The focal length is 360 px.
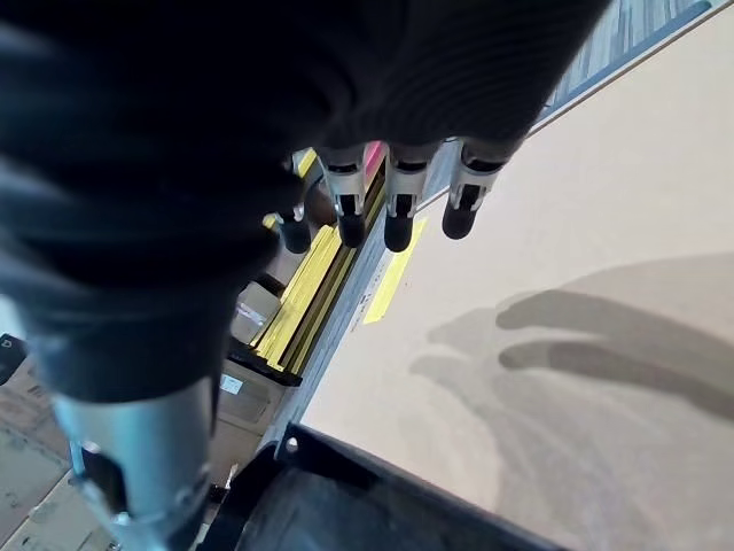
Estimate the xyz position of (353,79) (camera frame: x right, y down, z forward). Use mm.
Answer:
(1, -41, 68)

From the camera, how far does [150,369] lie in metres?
0.08

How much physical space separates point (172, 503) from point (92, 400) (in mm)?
45

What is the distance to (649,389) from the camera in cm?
11.8

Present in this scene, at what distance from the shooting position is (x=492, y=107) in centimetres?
8.1

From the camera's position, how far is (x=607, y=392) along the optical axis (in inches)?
5.03

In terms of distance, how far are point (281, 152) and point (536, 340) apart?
0.488ft

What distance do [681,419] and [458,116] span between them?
0.11 metres

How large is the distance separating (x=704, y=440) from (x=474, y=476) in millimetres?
78

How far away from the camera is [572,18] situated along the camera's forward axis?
0.205ft

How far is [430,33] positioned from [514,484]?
0.14 metres

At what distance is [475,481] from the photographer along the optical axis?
0.15 m

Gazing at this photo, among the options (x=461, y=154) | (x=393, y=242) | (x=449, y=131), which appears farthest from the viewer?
(x=393, y=242)

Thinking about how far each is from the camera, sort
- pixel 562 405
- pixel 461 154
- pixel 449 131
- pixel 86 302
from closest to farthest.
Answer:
1. pixel 86 302
2. pixel 449 131
3. pixel 461 154
4. pixel 562 405

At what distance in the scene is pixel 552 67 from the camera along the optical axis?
7.2 centimetres

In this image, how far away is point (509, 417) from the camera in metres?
0.15

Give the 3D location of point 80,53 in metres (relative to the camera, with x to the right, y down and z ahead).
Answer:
(-0.035, -0.031, 0.046)

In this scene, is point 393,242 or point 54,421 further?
point 54,421

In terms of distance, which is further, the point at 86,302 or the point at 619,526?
the point at 619,526

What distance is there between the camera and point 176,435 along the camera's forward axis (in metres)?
0.09

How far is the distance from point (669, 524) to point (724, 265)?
87 mm

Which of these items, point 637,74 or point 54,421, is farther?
point 54,421

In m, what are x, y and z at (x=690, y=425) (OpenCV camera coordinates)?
(0.098, 0.037, 0.103)
